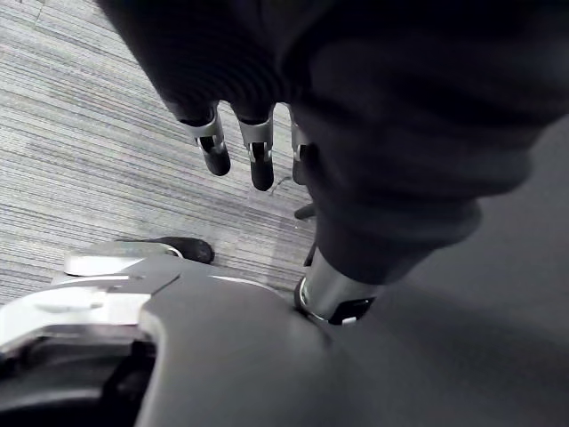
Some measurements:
distance camera to the point at column 212, row 364 ... 6.3 cm
the point at column 109, row 33 distance to camera ... 49.9 cm
depth to the point at column 20, row 159 ... 45.2 cm
the point at column 212, row 364 ↔ the point at column 20, row 159 distance ... 60.7 cm
the point at column 486, row 393 observed depth ... 14.8 cm
